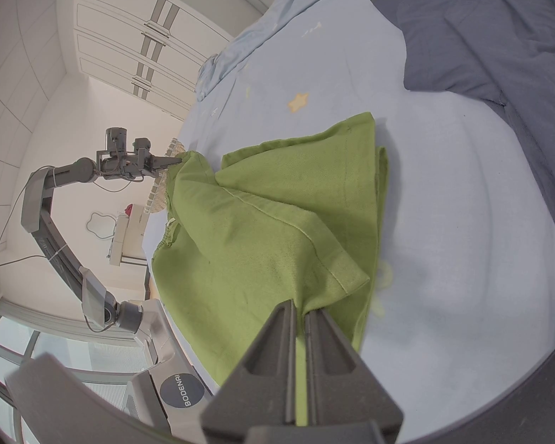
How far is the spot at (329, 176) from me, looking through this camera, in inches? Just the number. 4.9
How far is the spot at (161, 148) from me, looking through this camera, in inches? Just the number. 87.2
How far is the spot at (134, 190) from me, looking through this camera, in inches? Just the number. 94.5
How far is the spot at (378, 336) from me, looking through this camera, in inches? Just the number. 3.7
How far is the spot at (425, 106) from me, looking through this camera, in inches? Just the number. 3.9
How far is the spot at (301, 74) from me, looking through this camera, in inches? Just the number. 9.2
